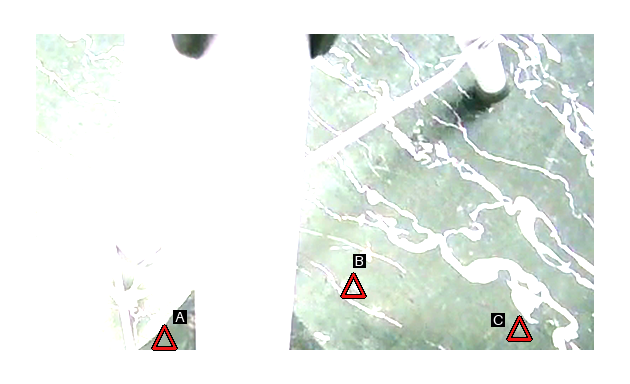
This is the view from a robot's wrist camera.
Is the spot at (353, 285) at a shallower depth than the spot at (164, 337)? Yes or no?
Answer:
No.
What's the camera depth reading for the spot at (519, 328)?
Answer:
32.7 centimetres.
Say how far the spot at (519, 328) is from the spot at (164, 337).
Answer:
26.2 centimetres.
